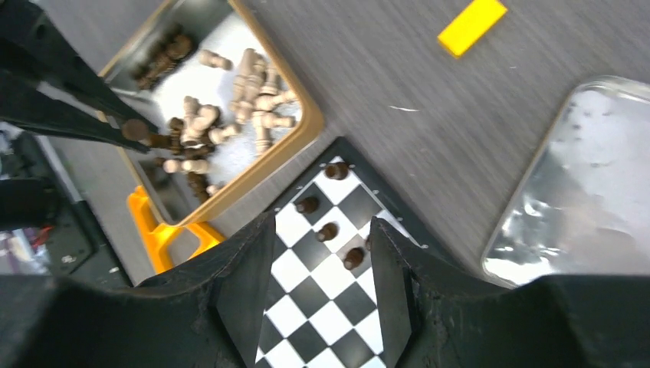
<question>In this photo, does the surface at (x=239, y=283) lie less than 3 in from the point the shot was taken from? (yes/no)</question>
<answer>no</answer>
<question>Can you measure the surface at (x=589, y=45) to the surface at (x=297, y=284)?</question>
<answer>approx. 12.7 in</answer>
<question>Find the distance between the surface at (x=90, y=89) and the camera.</question>
<answer>approx. 8.2 in</answer>
<question>What's the distance to the surface at (x=129, y=213) from the camera position?</question>
<answer>approx. 16.0 in</answer>
<question>Report the depth value at the surface at (x=583, y=64).</question>
<answer>approx. 10.3 in</answer>
<question>For this image, determine the depth of the surface at (x=297, y=284).</question>
<answer>approx. 12.7 in</answer>
<question>What distance separates the surface at (x=589, y=45) from the camera?</question>
<answer>approx. 10.3 in</answer>
